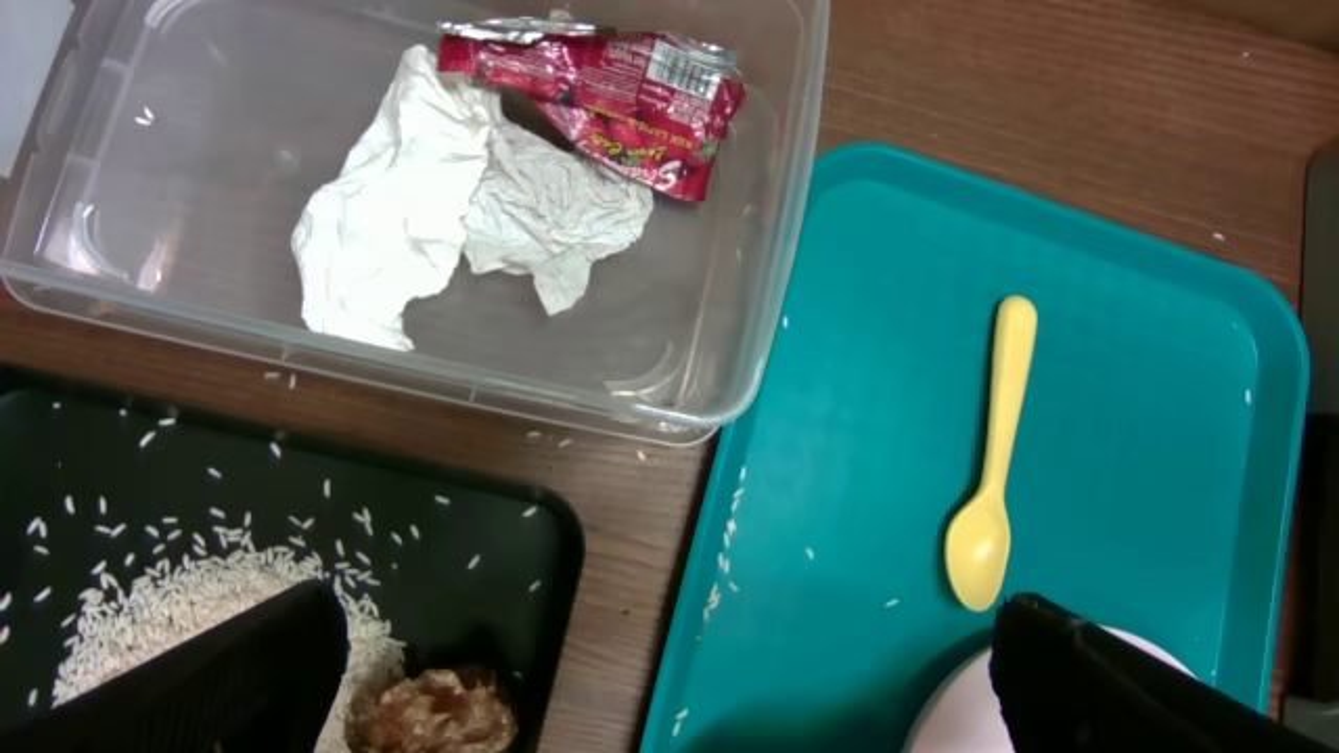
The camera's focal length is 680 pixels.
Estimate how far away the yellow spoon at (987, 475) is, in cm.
34.4
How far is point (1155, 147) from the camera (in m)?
0.395
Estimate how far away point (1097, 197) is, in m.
0.383
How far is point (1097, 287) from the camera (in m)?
0.371
